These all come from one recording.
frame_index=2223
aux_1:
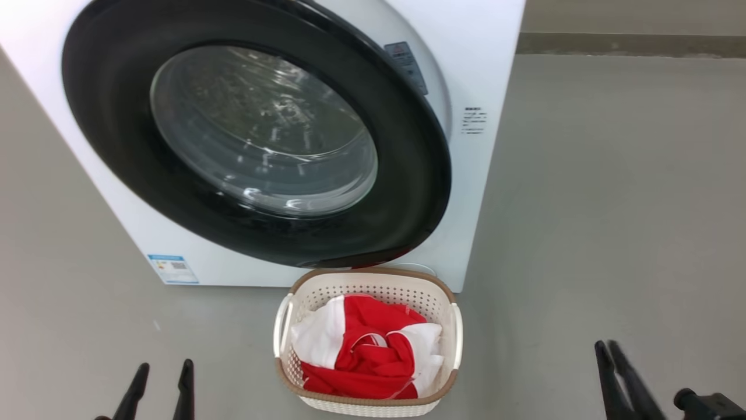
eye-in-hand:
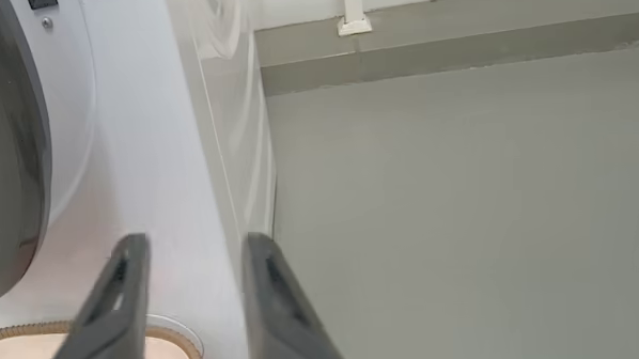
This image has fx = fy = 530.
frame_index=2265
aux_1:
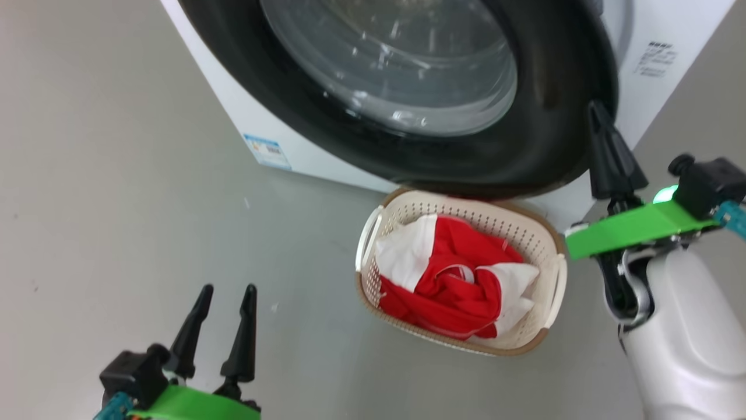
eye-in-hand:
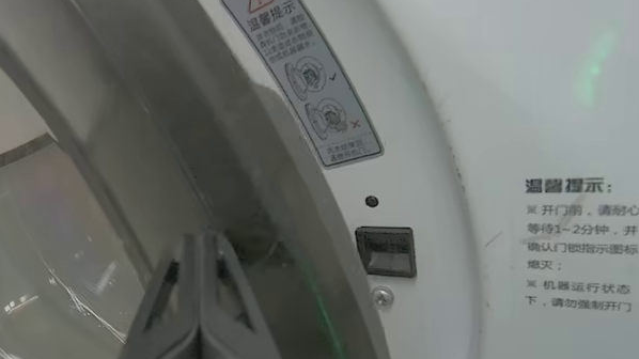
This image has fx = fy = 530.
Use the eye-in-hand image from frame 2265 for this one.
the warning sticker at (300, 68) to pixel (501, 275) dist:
4.6 in
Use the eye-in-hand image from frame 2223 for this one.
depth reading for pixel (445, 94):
48.9 in
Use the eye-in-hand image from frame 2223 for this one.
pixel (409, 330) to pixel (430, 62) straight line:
30.3 in
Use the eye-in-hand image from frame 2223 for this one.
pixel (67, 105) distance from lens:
16.7 in
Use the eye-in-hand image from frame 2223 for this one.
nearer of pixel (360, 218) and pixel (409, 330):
pixel (409, 330)
